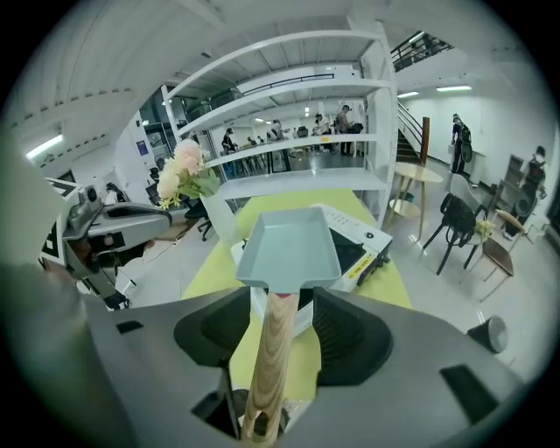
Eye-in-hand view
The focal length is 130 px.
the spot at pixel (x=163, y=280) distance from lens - 4.5 ft
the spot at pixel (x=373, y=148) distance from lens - 3.8 ft
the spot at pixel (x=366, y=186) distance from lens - 3.4 ft
